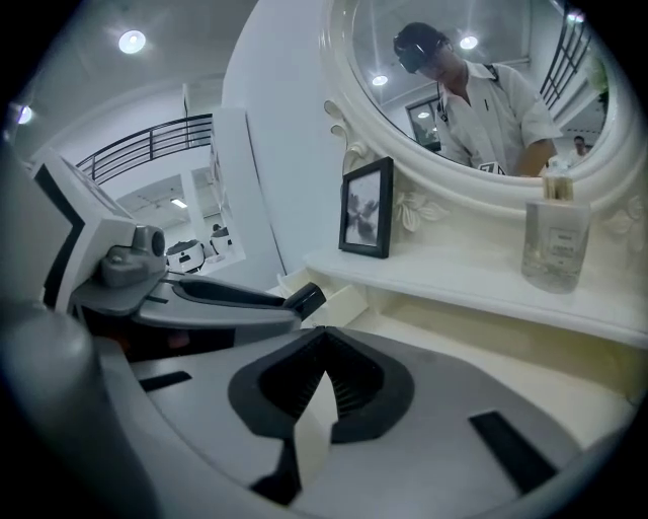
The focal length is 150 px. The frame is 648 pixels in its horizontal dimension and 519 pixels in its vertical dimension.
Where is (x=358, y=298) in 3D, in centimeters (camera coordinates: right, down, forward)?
(5.0, 6.7, 22.5)

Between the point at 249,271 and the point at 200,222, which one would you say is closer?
the point at 249,271

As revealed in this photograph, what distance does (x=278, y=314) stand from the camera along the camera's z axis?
9.2cm

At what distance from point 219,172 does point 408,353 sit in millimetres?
1483

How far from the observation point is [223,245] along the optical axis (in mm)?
2102

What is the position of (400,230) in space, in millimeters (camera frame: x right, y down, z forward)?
(133, -43, 257)

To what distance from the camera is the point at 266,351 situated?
7.1 cm

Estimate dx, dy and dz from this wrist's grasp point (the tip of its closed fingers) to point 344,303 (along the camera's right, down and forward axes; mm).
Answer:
(33, 16, 100)

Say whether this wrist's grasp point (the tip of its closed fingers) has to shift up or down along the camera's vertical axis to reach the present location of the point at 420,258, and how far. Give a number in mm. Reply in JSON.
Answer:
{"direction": "up", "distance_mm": 47}

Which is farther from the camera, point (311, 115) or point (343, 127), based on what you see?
point (311, 115)

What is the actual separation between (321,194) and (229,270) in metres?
0.890

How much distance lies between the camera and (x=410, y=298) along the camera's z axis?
0.253 m

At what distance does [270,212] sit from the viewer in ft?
3.324

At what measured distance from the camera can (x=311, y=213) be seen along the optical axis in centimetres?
58.1

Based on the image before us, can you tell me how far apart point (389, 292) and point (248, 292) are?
0.211m

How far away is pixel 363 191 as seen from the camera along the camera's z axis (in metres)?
0.252

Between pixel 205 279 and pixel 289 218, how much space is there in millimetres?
705

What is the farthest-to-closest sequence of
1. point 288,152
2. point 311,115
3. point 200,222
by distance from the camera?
point 200,222
point 288,152
point 311,115

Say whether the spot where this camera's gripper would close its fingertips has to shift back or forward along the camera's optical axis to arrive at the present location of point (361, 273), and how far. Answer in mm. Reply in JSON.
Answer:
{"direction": "forward", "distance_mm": 91}

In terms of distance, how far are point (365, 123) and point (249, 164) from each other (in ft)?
3.524

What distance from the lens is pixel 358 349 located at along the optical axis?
0.240 ft

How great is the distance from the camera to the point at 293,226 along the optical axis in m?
0.778

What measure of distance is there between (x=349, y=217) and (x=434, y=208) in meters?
0.149

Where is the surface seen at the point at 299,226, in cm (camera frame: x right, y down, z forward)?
(-12.9, -13.3, 71.4)

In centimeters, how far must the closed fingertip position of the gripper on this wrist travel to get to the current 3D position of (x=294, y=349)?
3.3

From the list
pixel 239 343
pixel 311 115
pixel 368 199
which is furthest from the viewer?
pixel 311 115

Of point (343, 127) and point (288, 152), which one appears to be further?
point (288, 152)
